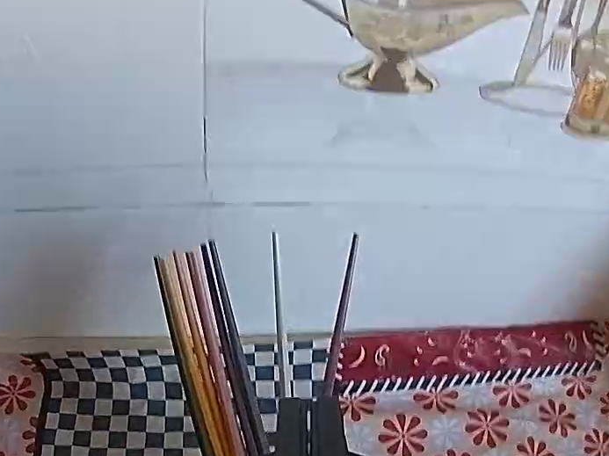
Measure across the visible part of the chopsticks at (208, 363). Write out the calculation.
Real size ≈ 3.4 cm
Opposite edges: (179, 371), (244, 354)
Apparent size = √((244 - 179)² + (371 - 354)²) = 67 px
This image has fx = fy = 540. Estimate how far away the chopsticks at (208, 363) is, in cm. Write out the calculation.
Depth = focal length × real size / apparent size = 540 × 3.4 / 67 = 27.4 cm
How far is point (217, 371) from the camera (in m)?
0.269
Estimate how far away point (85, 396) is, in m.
0.410
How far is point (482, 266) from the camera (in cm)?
39.3
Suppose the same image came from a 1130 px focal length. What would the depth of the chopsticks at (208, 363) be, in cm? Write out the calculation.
Depth = focal length × real size / apparent size = 1130 × 3.4 / 67 = 57.3 cm
